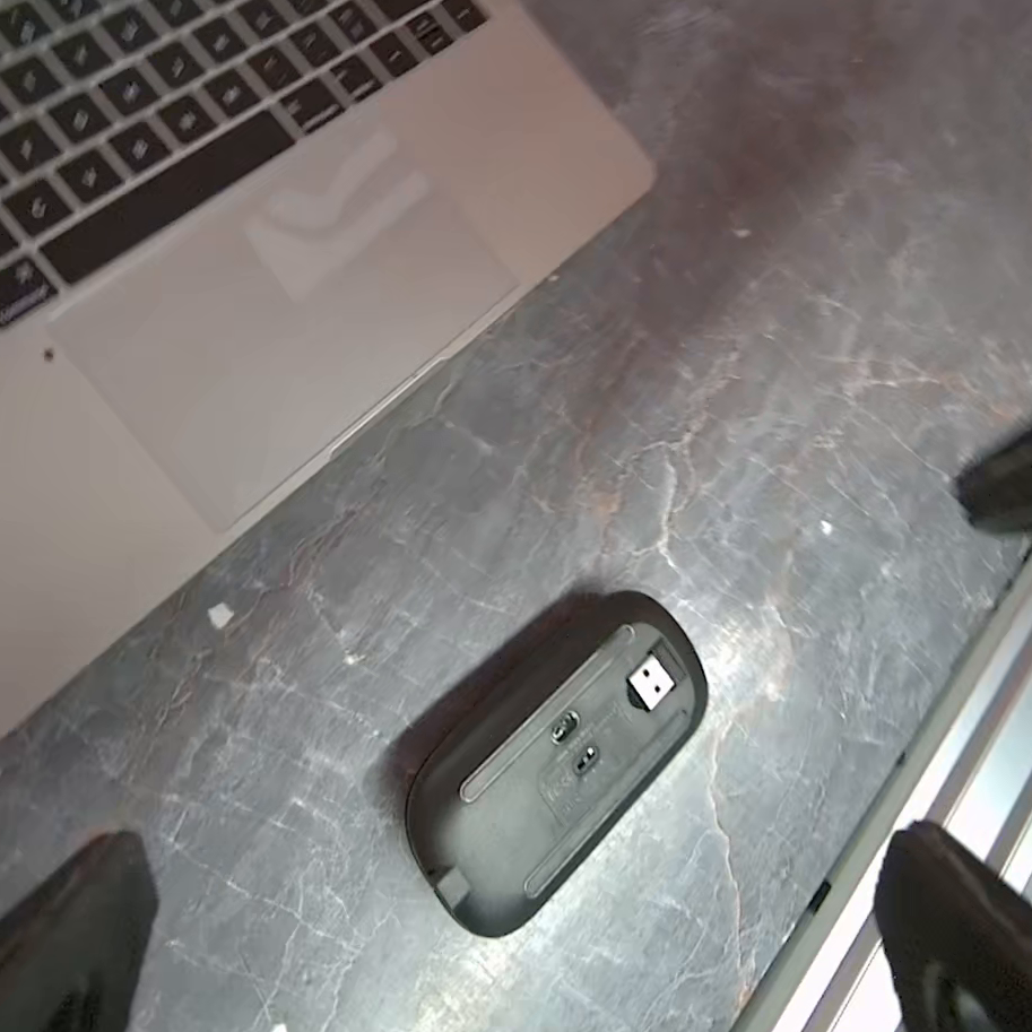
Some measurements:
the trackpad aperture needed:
8 centimeters
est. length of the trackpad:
13 centimeters
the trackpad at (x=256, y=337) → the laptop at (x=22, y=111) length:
11 centimeters
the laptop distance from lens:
26 centimeters
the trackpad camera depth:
26 centimeters
